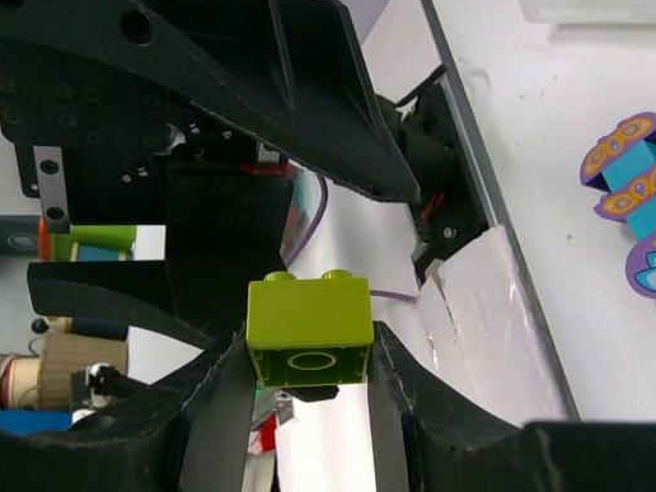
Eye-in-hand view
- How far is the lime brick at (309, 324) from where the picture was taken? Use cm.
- approx. 12.5cm
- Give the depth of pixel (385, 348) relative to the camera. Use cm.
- approx. 11.3cm
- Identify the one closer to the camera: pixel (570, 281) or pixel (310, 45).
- pixel (310, 45)
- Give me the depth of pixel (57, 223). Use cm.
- approx. 19.1cm
